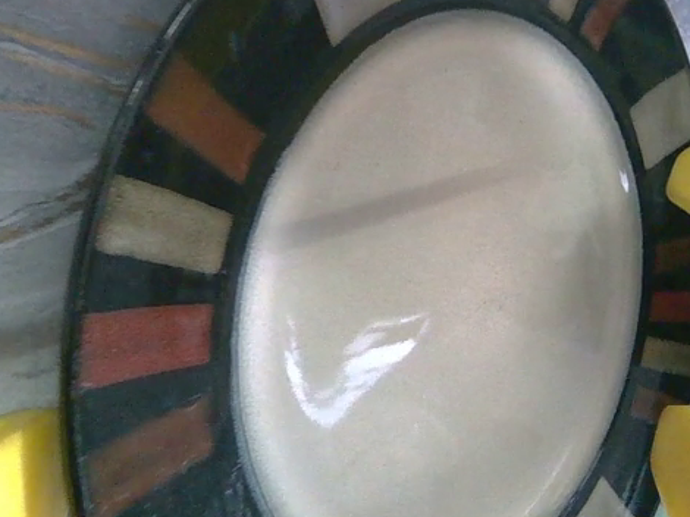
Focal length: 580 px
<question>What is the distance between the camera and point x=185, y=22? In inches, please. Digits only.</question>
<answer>4</answer>
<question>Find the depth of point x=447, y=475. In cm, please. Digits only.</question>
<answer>16</answer>
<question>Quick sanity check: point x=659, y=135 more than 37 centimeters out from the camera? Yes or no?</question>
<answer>no</answer>
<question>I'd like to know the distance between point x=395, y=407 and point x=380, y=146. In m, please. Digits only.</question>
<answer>0.07</answer>
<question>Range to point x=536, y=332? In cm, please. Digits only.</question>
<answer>18</answer>
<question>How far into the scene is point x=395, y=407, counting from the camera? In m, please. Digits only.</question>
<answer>0.15</answer>
